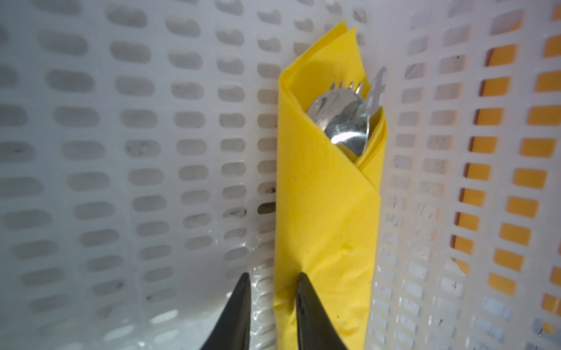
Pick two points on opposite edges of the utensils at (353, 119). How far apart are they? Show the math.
Real size ≈ 2.6 cm
Edge pixels: (327, 91), (368, 135)
Apparent size = √((368 - 327)² + (135 - 91)²) = 60 px
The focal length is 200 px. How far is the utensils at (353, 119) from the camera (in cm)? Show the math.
Distance from the camera = focal length × real size / apparent size = 200 × 2.6 / 60 = 8.7 cm
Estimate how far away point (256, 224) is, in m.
0.09
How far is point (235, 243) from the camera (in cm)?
9.0
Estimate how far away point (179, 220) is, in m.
0.08
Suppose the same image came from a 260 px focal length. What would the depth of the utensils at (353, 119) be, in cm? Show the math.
Distance from the camera = focal length × real size / apparent size = 260 × 2.6 / 60 = 11.3 cm
